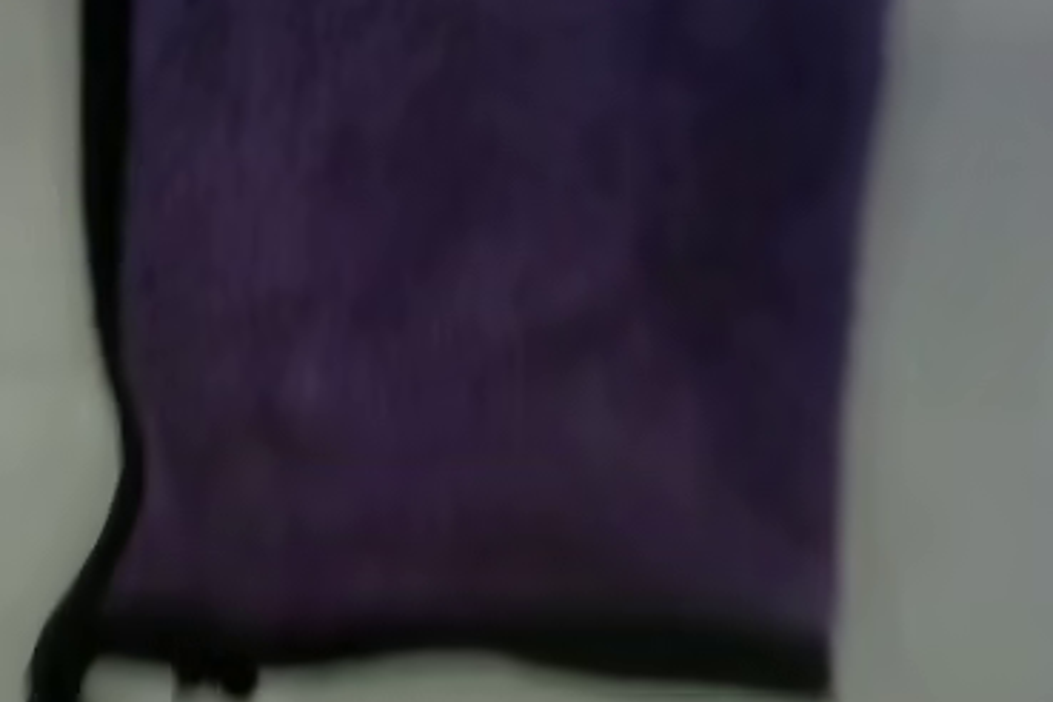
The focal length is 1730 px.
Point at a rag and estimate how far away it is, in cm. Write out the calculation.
Position in the image: (483, 269)
Edge pixels: (103, 347), (840, 402)
Size in pixels = √((840 − 103)² + (402 − 347)²) = 739 px
Actual size ≈ 10.8 cm
Distance = focal length × actual size / size in pixels = 1730 × 10.8 / 739 = 25.3 cm
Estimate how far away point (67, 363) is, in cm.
26.3
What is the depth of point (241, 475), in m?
0.25
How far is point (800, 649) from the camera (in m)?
0.25
